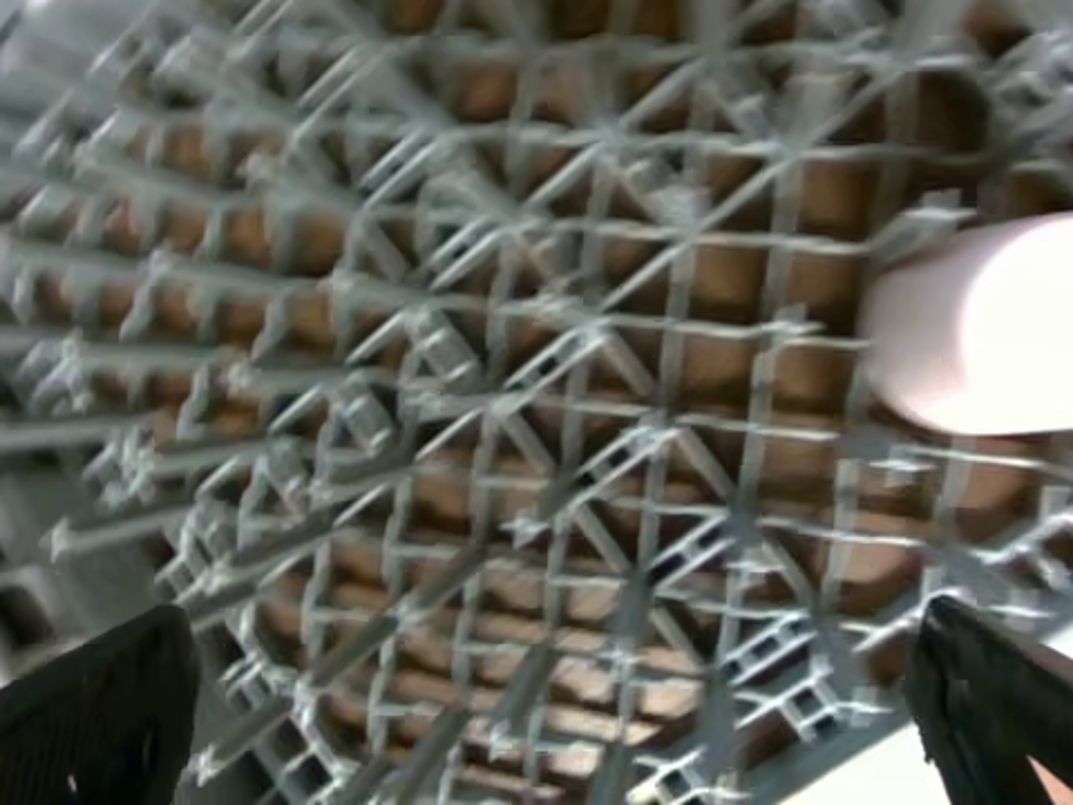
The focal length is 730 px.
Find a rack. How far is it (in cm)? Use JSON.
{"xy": [394, 450], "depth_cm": 33.1}
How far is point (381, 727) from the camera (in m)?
0.34
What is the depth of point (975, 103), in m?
0.28
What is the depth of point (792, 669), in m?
0.30
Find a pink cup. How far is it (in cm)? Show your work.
Position in the image: (1040, 318)
Opposite edges: (1034, 217), (1052, 429)
Size in the image = √((1052 - 1034)² + (429 - 217)²) = 213 px
Physical size ≈ 5.7 cm
Depth = focal length × physical size / size in the image = 730 × 5.7 / 213 = 19.5 cm
